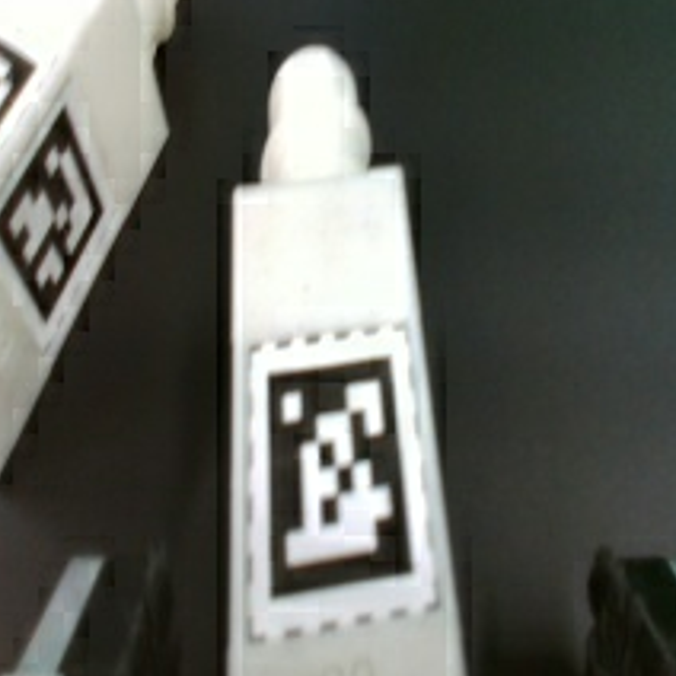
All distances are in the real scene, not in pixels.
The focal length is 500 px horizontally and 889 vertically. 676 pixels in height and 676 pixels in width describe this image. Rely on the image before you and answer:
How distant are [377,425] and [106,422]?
0.066m

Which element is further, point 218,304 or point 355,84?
point 355,84

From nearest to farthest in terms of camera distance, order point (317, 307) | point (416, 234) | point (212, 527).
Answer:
point (317, 307) → point (212, 527) → point (416, 234)

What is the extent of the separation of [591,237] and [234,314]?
89 millimetres

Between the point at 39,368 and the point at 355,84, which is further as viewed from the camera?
the point at 355,84

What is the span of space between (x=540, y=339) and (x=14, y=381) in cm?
11.3

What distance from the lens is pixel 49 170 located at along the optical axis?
4.06 inches

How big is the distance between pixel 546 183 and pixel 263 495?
0.091 meters

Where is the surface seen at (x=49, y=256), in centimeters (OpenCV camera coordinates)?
(-6.0, -1.0, 10.7)

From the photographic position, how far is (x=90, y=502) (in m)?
0.105

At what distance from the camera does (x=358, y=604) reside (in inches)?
2.63

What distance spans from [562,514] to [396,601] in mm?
51

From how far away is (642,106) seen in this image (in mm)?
134

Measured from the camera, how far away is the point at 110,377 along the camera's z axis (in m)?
0.113

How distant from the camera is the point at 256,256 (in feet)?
0.274

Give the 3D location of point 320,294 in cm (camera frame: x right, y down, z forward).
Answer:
(-0.3, -0.4, 8.1)

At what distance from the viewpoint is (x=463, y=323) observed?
0.378 ft

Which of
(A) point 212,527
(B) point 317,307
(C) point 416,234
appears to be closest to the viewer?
(B) point 317,307

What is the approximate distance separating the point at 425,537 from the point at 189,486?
0.056 m

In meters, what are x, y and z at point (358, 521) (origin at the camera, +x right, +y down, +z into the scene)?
(0.003, 0.014, 0.070)

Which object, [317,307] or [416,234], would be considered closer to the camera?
[317,307]

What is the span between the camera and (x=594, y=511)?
10.2 centimetres

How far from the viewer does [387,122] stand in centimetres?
13.4
